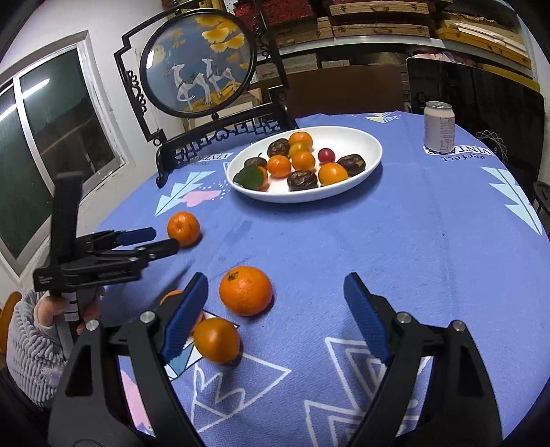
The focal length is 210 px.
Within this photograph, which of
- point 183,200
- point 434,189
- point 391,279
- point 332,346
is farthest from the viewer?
point 183,200

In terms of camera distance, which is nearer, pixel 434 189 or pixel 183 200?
pixel 434 189

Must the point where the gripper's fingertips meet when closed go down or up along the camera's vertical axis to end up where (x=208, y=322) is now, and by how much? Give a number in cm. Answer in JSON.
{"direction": "down", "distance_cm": 4.3}

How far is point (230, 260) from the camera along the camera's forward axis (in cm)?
23.0

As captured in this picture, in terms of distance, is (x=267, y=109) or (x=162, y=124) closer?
(x=267, y=109)

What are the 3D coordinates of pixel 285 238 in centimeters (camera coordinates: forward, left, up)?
(23.6, -1.1, -2.3)

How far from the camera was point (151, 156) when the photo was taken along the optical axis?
1.274m

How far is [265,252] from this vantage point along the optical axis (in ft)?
0.743

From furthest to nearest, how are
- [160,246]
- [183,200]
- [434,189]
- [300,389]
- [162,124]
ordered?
[162,124] > [183,200] > [434,189] > [160,246] > [300,389]

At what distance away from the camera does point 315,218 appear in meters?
0.248

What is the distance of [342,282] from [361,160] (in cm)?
17.9

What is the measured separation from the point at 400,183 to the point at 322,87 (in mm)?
994

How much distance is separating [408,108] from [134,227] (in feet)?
4.074

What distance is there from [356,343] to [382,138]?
0.395m

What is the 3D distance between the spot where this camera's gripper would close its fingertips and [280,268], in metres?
0.077

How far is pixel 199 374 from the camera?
13.1 cm

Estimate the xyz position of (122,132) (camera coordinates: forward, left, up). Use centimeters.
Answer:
(103.5, 100.6, 55.9)

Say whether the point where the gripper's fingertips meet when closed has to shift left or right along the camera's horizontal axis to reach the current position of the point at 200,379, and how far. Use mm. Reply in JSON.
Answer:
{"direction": "left", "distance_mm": 62}

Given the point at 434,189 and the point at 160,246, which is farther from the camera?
the point at 434,189

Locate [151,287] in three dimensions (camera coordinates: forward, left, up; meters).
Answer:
(0.223, 0.156, -0.088)

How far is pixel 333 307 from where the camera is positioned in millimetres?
158

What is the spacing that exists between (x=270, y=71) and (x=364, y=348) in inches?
53.51

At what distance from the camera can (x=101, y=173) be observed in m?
1.033

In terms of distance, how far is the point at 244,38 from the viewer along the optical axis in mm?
367

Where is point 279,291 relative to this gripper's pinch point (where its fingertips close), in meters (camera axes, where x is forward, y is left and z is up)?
(0.055, -0.003, -0.030)

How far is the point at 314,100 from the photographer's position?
1048mm

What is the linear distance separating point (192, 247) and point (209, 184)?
0.584ft
